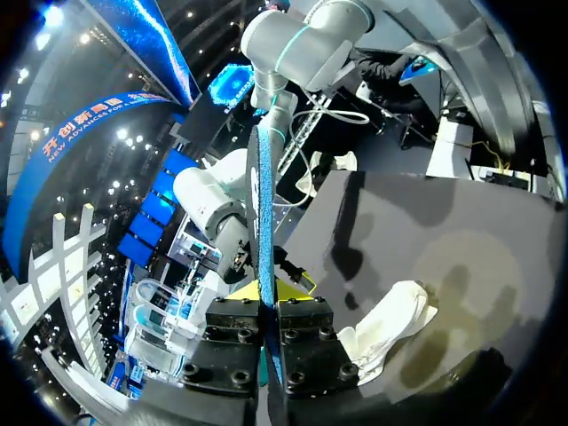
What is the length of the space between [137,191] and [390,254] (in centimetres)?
705.2

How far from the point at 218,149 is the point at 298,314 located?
283.6 cm

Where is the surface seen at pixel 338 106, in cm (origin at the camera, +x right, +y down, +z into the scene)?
(85.5, -149.4, 224.3)

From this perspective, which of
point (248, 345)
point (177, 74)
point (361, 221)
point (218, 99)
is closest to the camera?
point (248, 345)

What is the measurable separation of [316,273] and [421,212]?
41.8 centimetres

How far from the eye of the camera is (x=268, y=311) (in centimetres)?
8.6

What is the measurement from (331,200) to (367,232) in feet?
1.07

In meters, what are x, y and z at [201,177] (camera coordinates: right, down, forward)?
(-0.162, -0.076, 0.375)

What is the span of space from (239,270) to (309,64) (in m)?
0.37

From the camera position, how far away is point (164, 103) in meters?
4.09

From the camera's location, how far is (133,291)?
399.4cm

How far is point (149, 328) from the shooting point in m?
3.83

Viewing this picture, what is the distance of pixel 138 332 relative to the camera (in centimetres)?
374.8

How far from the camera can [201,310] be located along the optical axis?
4.38 m

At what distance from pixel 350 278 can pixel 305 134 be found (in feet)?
7.30

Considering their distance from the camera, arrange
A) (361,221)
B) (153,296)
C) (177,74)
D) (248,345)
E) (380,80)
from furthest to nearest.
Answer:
(153,296)
(177,74)
(380,80)
(361,221)
(248,345)

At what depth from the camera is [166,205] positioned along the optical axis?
5.56 m

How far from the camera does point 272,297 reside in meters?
0.09

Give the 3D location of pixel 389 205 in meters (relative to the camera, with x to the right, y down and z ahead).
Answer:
(0.333, -0.021, 0.492)

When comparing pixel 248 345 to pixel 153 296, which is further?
pixel 153 296

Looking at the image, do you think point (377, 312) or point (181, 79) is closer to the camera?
point (377, 312)

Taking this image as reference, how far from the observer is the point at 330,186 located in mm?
901
